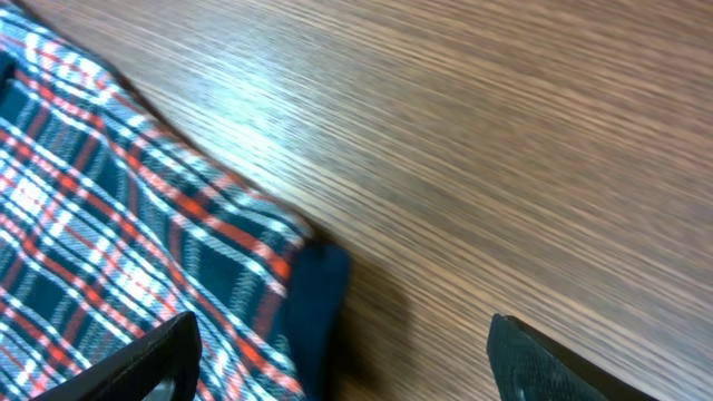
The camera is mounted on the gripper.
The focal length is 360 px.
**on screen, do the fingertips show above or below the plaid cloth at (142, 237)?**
below

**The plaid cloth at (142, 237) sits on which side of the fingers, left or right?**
left

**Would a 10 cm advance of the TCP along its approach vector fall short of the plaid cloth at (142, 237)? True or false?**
false

